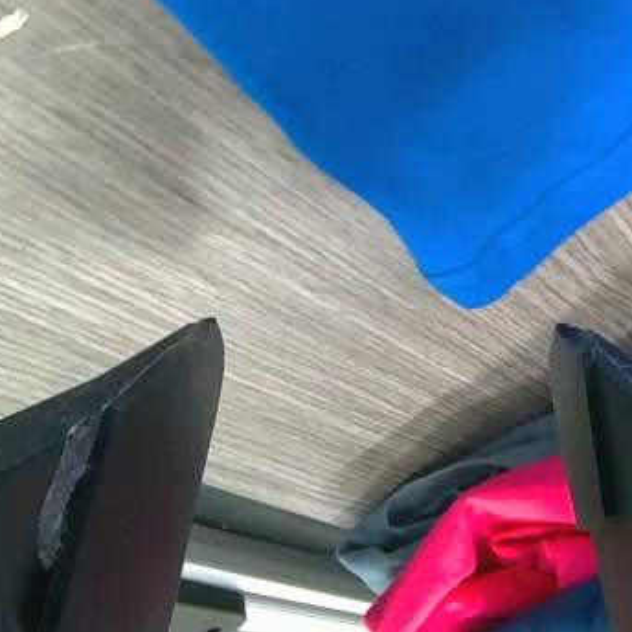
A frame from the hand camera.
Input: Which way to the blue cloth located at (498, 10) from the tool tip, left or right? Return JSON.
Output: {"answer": "right"}
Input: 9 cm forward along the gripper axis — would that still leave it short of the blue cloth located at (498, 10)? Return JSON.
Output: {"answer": false}
